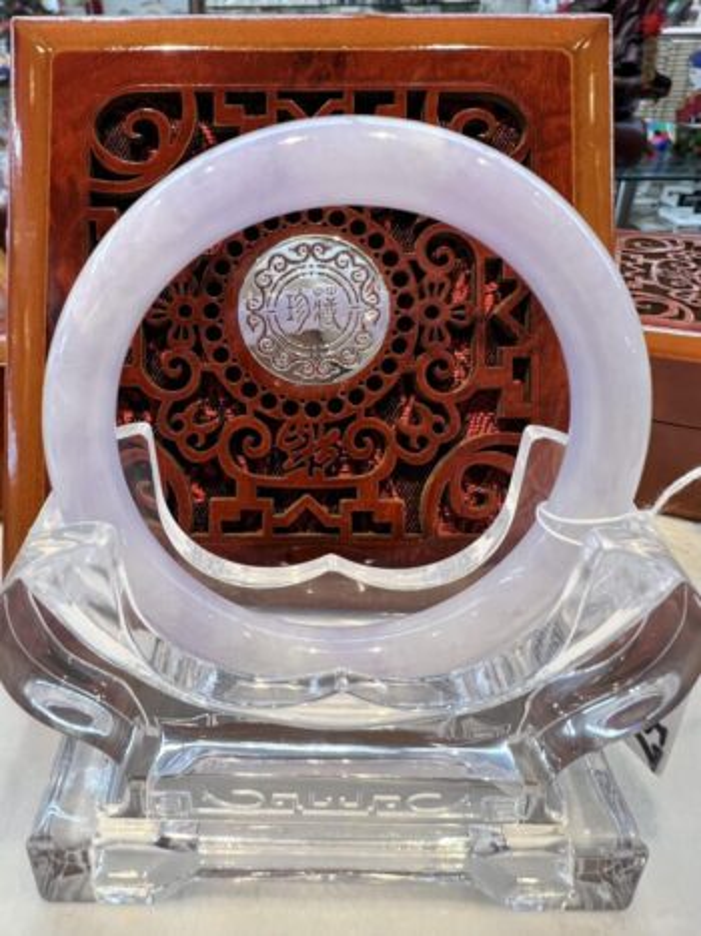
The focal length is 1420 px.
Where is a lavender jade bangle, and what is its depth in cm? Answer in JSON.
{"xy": [369, 183], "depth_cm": 17.3}
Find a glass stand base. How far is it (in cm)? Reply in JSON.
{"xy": [335, 824], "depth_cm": 17.3}
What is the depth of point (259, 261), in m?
0.208
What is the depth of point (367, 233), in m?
0.210
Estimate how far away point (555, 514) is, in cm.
18.7
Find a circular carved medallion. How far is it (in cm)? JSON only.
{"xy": [313, 309], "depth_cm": 20.9}
